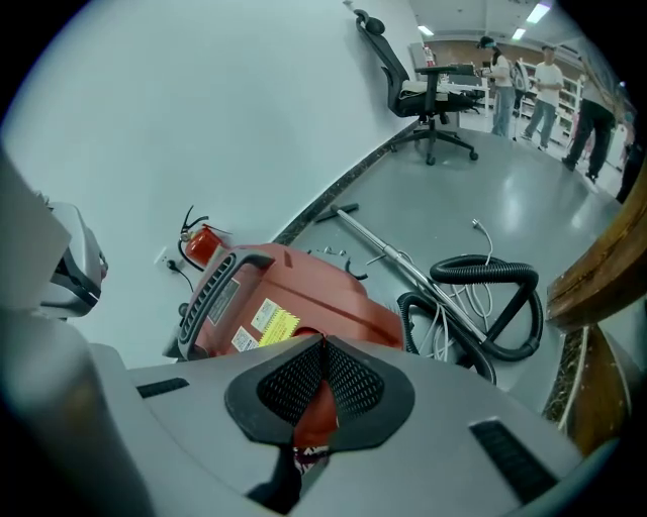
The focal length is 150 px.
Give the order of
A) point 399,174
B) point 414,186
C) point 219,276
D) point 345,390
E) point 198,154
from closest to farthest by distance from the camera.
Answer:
1. point 345,390
2. point 219,276
3. point 198,154
4. point 414,186
5. point 399,174

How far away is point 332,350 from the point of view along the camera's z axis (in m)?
0.096

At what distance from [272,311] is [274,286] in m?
0.026

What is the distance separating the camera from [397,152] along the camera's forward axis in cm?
105.8

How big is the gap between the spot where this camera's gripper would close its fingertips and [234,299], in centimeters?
11.0

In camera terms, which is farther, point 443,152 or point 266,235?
point 443,152

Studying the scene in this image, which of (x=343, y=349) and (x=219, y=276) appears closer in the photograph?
(x=343, y=349)

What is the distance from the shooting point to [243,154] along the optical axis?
0.495 meters

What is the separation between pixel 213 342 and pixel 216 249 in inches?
8.55

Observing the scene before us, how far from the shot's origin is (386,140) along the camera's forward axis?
1.041 metres

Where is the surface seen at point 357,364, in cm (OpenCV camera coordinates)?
(1.8, 5.7, 7.3)

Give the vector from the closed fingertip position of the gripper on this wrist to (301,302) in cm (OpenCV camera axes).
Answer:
(-1.4, -1.3, 3.2)

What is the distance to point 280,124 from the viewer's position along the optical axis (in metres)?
0.526

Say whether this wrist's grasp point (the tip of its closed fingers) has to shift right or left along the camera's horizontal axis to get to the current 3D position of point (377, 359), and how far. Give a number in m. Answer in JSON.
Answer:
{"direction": "right", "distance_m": 0.036}

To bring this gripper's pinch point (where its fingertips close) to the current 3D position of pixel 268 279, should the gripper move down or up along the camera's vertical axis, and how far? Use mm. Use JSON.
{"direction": "up", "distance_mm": 31}

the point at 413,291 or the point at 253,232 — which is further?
the point at 253,232

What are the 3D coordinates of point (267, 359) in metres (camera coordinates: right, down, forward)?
(-0.030, 0.053, 0.069)

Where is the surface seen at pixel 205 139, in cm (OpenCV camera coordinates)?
(-42.5, -42.8, 37.7)

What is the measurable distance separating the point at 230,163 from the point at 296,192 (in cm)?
33.9

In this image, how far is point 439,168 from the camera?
794 mm

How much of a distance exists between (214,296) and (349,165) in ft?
3.416

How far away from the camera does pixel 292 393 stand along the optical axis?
0.071 m

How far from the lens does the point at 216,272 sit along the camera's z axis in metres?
0.134

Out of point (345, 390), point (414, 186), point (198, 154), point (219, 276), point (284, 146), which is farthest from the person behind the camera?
point (414, 186)

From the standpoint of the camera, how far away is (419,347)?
397 mm

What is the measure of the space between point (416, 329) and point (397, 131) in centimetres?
161.3

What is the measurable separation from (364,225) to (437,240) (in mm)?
340
